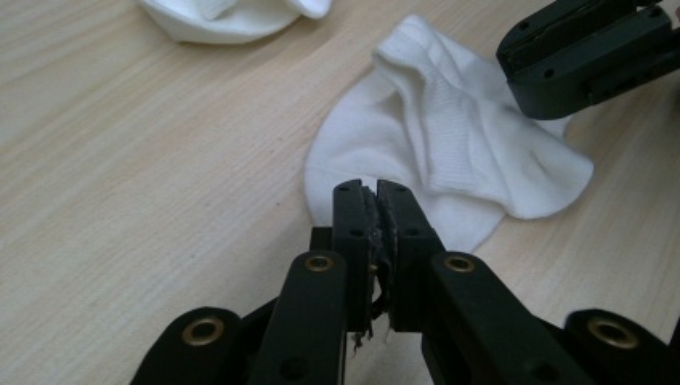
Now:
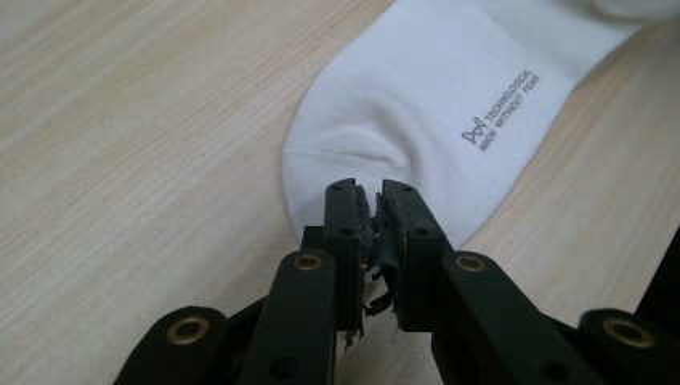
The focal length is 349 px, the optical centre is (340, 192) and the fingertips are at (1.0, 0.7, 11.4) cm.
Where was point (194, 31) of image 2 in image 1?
[188, 126]
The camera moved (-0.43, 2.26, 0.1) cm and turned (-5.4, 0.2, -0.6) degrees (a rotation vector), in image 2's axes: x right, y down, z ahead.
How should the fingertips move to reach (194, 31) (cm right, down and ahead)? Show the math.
Same point in image 1: (188, 126)
Lens distortion: small
Without the rotation = (188, 126) rotated by (5.4, -0.2, 0.6) degrees = (184, 89)
Shift in y = 89 − 31 = 58 px
Pixels from centre = 89 − 192 = -103 px
Depth = (focal length × move down − pixels from centre × move ahead) ÷ shift = (349 × 2.26 − (-103) × 0.1) ÷ 58 = (788.74 − (-10.3)) ÷ 58 = 799.04 ÷ 58 = 13.8 cm
Right of the camera = (x − centre x) × depth ÷ focal length = (194 − 340) × 13.8 ÷ 349 = -5.8 cm
Down from the camera = (y − centre y) × depth ÷ focal length = (31 − 192) × 13.8 ÷ 349 = -6.4 cm
From the fingertips = (right, down, depth) − fingertips = (-5.8, -6.4, 13.8) − (1.0, 0.7, 11.4) = (-6.8, -7.1, 2.4) cm
Between the fingers? no
